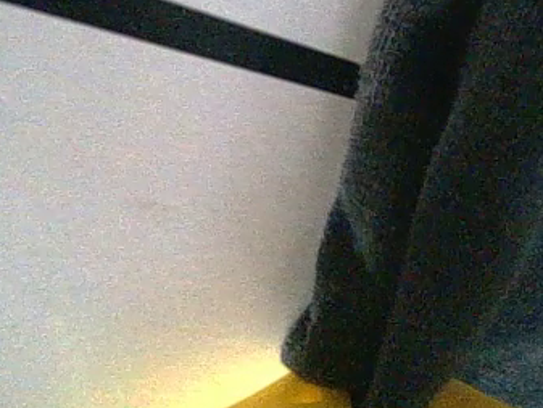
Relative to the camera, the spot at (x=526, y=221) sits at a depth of 0.075 meters.
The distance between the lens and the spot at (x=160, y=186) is 0.065 meters.
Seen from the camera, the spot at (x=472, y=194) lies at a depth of 0.073 meters.
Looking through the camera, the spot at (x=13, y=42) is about 0.051 meters away.
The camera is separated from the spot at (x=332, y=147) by 0.074 meters.
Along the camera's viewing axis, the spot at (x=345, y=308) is 0.083 meters out.
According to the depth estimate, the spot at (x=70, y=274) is 0.066 meters from the camera.
